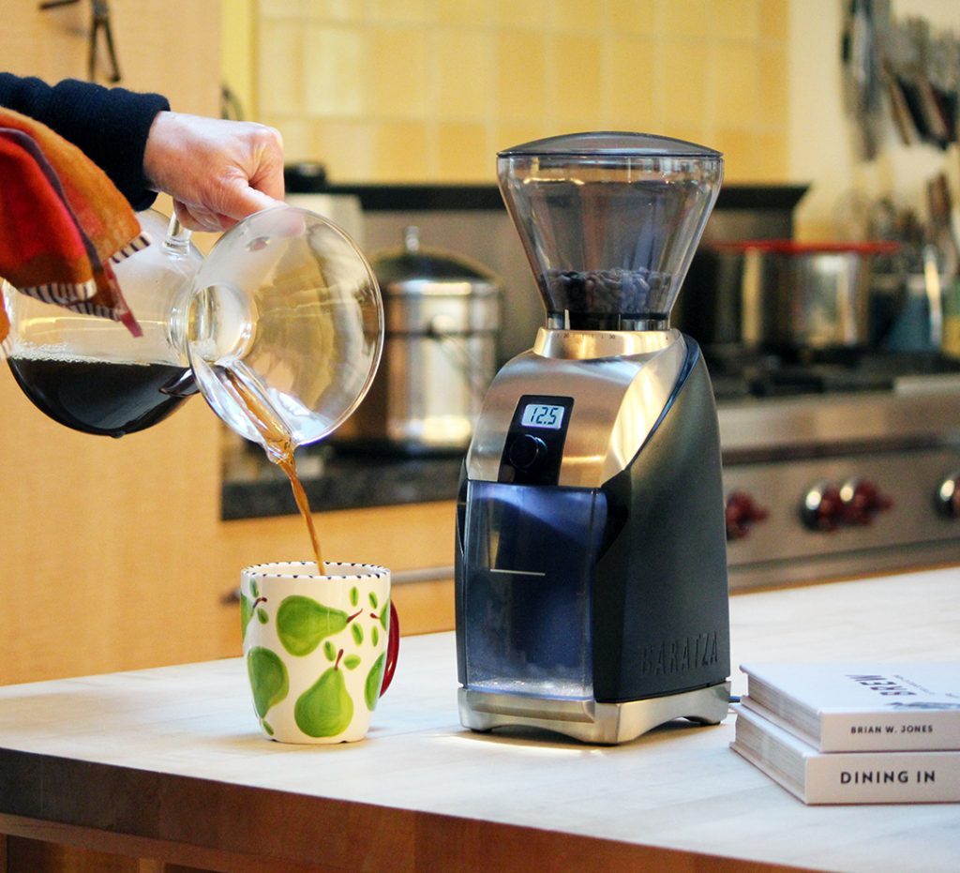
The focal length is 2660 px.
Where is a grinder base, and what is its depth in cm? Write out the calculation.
Position in the image: (592, 713)
Opposite edges: (461, 714), (726, 711)
Apparent size = √((726 − 461)² + (714 − 711)²) = 265 px
Actual size ≈ 15.9 cm
Distance from the camera = focal length × actual size / apparent size = 2660 × 15.9 / 265 = 159.6 cm
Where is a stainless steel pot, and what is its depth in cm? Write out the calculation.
Position in the image: (429, 350)
Opposite edges: (415, 453), (444, 251)
Apparent size = √((444 − 415)² + (453 − 251)²) = 204 px
Actual size ≈ 22.6 cm
Distance from the camera = focal length × actual size / apparent size = 2660 × 22.6 / 204 = 294.7 cm
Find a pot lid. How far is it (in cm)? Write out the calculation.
Position in the image: (429, 271)
Opposite edges: (370, 262), (499, 283)
Apparent size = √((499 − 370)² + (283 − 262)²) = 131 px
Actual size ≈ 14.7 cm
Distance from the camera = focal length × actual size / apparent size = 2660 × 14.7 / 131 = 298.5 cm
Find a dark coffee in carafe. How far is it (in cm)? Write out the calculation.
Position in the image: (98, 392)
Opposite edges: (16, 381), (182, 401)
Apparent size = √((182 − 16)² + (401 − 381)²) = 167 px
Actual size ≈ 10.5 cm
Distance from the camera = focal length × actual size / apparent size = 2660 × 10.5 / 167 = 167.2 cm
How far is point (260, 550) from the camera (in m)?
2.645
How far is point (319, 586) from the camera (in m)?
1.554
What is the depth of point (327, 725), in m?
1.572
